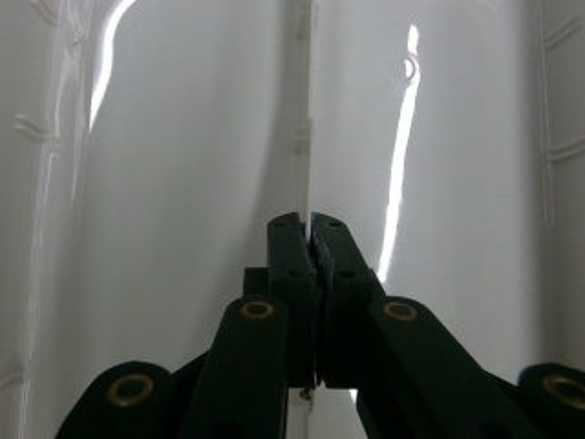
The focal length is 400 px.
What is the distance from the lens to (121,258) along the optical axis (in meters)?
0.176

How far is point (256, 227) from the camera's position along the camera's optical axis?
184mm

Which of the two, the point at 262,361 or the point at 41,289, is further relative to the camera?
the point at 41,289

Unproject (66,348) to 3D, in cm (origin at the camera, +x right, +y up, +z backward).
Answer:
(-10.0, -5.7, -16.8)

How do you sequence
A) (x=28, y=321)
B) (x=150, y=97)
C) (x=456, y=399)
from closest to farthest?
(x=456, y=399), (x=28, y=321), (x=150, y=97)

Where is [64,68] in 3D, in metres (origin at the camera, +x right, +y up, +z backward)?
(-0.106, 0.070, -0.177)

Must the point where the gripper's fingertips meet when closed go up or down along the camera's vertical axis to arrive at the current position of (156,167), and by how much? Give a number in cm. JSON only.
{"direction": "up", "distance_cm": 3.1}

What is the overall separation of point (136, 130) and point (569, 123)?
204 mm

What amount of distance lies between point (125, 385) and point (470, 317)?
0.175 metres

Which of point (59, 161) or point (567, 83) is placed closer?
point (59, 161)

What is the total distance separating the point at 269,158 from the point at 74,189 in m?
0.091

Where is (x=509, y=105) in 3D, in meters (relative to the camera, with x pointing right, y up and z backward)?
(0.109, 0.058, -0.206)

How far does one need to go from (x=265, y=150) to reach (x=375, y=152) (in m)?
0.053

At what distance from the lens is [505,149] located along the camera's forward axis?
0.204 metres

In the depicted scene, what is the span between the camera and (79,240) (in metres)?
0.174

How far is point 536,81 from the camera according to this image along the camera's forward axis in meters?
0.208

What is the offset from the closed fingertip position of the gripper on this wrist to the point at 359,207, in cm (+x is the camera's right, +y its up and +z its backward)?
(2.8, 1.2, -7.8)

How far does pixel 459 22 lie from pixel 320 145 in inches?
3.89

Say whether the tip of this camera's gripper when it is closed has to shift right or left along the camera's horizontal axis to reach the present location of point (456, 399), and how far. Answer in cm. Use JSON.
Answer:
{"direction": "right", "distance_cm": 1.9}

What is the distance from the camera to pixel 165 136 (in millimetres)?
184

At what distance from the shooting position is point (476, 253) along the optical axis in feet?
0.647

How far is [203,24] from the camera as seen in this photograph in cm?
19.1

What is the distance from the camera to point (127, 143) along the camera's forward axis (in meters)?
0.181

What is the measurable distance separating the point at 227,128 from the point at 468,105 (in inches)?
4.77

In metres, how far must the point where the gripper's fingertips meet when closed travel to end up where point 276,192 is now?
0.077

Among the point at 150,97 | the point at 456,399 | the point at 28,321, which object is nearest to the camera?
the point at 456,399

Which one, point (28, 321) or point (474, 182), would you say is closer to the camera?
point (28, 321)
